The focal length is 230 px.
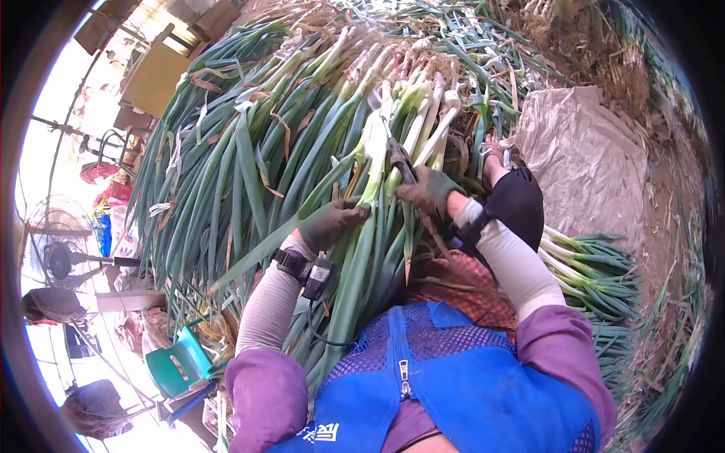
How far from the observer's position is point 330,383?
234 mm

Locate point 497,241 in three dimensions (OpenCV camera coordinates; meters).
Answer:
(0.206, 0.014, 0.325)

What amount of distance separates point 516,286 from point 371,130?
454 mm

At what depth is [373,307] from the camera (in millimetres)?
410

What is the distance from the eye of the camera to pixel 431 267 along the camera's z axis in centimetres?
52.4

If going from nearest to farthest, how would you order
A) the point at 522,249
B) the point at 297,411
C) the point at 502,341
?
the point at 297,411, the point at 502,341, the point at 522,249

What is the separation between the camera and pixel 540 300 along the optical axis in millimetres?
269

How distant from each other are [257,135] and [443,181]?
43.7cm

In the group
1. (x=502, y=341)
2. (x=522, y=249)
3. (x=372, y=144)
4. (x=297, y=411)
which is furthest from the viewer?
(x=372, y=144)

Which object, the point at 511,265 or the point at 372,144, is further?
the point at 372,144

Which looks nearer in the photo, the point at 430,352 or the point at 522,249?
the point at 430,352

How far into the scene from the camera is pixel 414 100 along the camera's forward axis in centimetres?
51.9

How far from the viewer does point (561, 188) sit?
28.96 inches

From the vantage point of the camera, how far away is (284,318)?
33.6 cm

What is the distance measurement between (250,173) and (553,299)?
60.0 cm

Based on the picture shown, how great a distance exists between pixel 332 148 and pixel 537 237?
516 millimetres

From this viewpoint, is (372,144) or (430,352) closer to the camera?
(430,352)

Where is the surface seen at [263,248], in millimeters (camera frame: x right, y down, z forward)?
(-216, 33, 450)

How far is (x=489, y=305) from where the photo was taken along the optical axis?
0.41 metres

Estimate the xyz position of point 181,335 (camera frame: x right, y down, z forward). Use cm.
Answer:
(-103.9, 57.2, 88.7)

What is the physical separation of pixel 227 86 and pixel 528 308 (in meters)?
0.86

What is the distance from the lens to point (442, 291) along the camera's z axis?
0.48 m

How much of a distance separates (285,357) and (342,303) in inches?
4.81
